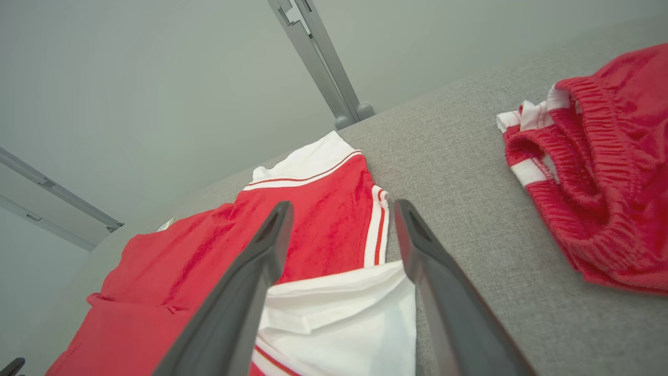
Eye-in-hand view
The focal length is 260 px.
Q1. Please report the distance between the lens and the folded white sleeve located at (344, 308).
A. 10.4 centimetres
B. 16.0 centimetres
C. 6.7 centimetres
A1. B. 16.0 centimetres

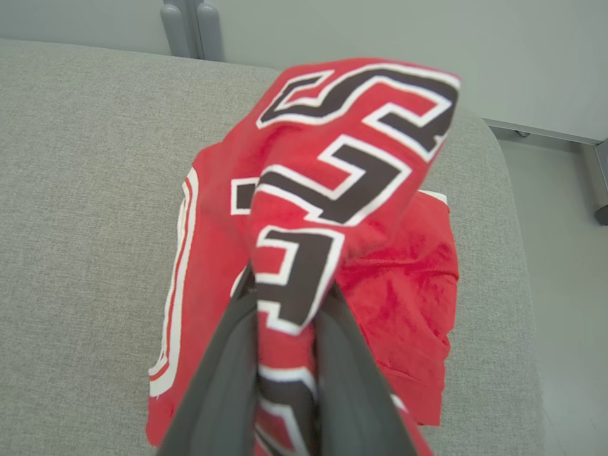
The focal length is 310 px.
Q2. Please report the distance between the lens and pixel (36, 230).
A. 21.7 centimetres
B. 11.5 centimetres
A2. A. 21.7 centimetres

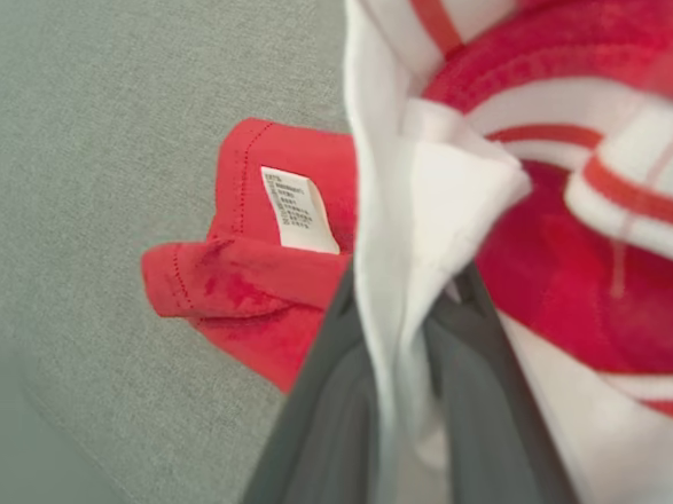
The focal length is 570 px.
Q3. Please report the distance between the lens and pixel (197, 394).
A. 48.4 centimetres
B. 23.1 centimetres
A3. B. 23.1 centimetres

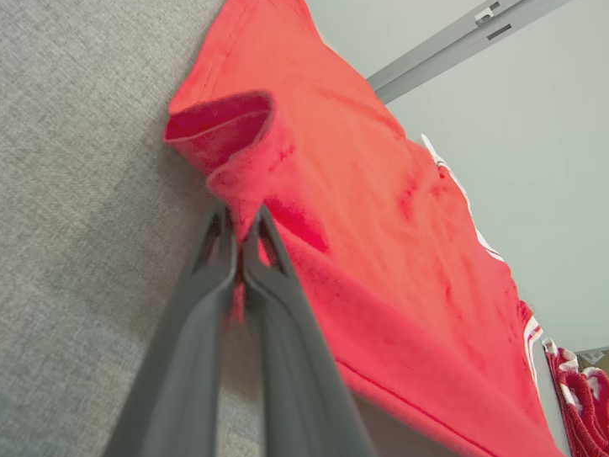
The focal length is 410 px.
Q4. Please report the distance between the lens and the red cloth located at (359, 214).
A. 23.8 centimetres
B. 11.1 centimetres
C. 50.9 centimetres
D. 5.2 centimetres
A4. A. 23.8 centimetres

